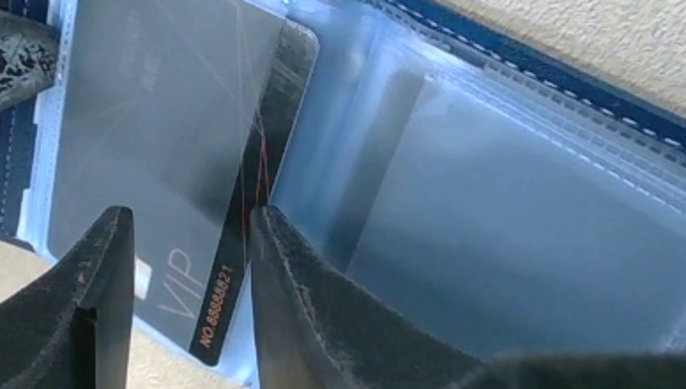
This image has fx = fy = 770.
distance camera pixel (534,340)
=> Approx. 136 mm
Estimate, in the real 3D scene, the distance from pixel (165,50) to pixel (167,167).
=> Approx. 26 mm
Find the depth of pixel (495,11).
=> Approx. 128 mm
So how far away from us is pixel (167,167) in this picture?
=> Approx. 160 mm
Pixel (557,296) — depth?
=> Approx. 132 mm
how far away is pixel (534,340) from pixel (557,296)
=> Approx. 9 mm
